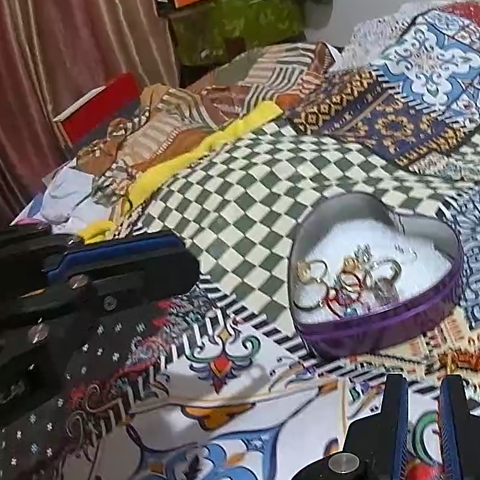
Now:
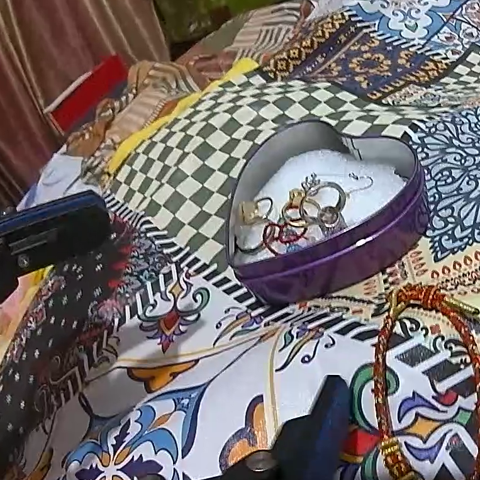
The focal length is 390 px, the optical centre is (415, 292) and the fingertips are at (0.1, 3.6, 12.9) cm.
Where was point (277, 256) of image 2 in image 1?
[339, 318]
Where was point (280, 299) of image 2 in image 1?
[332, 353]
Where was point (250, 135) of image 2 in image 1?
[290, 192]
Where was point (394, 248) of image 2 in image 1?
[436, 316]
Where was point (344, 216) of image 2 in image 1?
[396, 287]
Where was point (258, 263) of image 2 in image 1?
[321, 323]
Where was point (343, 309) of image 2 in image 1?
[397, 369]
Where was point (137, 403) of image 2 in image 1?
[198, 440]
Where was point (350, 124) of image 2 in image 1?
[386, 193]
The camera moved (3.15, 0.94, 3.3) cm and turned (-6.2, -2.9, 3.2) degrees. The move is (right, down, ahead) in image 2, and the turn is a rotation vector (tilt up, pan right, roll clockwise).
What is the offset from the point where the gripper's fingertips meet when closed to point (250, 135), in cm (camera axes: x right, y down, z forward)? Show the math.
Match in image 1: (290, 192)
Lens distortion: too large to triangulate
Depth by eye ≈ 24.6 cm
Right of the camera ≈ -11.9 cm
Down from the camera ≈ -11.3 cm
Offset = (right, down, depth) − fingertips = (-11.9, -11.3, 24.6) − (0.1, 3.6, 12.9) = (-12.0, -14.9, 11.7) cm
Is that point where the fingertips would close? no
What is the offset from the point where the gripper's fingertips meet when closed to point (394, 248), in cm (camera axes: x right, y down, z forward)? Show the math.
Match in image 1: (436, 316)
Lens distortion: small
Corrected for the turn = (436, 316) rotated by (6.2, 2.9, -3.2) degrees = (456, 272)
Parallax in x = 456 − 394 = 62 px
Pixels from centre = 456 − 415 = 41 px
Depth = (focal length × move right − pixels from centre × move ahead) / parallax = (390 × 3.15 − 41 × 3.3) / 62 = (1228.5 − 135.3) / 62 = 1093.2 / 62 = 17.6 cm
Right of the camera = (x − centre x) × depth / focal length = (394 − 415) × 17.6 / 390 = -0.9 cm
Down from the camera = (y − centre y) × depth / focal length = (248 − 292) × 17.6 / 390 = -2.0 cm
Offset = (right, down, depth) − fingertips = (-0.9, -2.0, 17.6) − (0.1, 3.6, 12.9) = (-1.0, -5.6, 4.7) cm
Is that point where the fingertips would close? no
